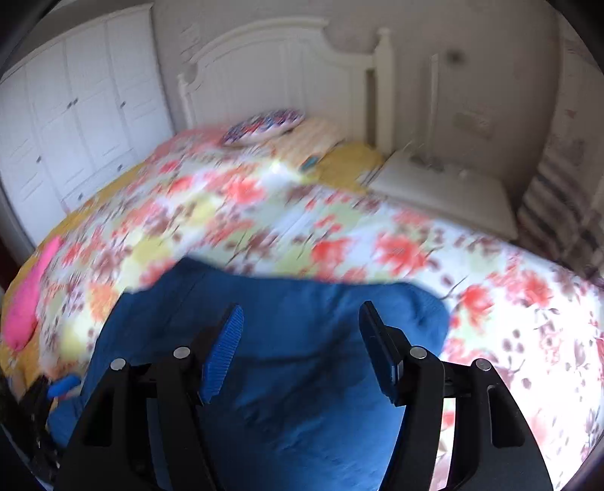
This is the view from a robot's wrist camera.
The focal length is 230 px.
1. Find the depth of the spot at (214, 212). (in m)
0.387
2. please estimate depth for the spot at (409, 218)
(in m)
0.342
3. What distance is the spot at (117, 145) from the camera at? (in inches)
52.9
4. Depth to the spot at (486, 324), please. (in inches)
7.9
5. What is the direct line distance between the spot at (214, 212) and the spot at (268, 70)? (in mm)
1017
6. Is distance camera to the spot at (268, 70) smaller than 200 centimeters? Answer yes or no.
yes
